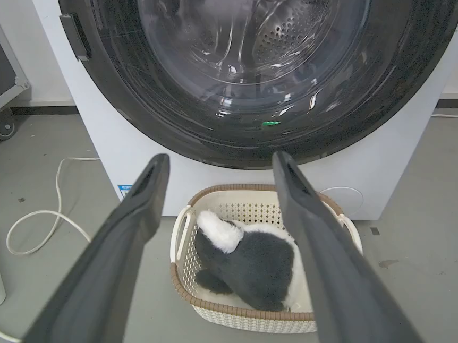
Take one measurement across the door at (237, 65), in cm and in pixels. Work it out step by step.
Physical span: about 47.6 cm
Endpoints: (83, 65), (435, 65)
Span in pixels = 435 - 83 = 352 px
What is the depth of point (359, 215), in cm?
58.4
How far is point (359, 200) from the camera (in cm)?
55.2
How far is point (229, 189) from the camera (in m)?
0.535
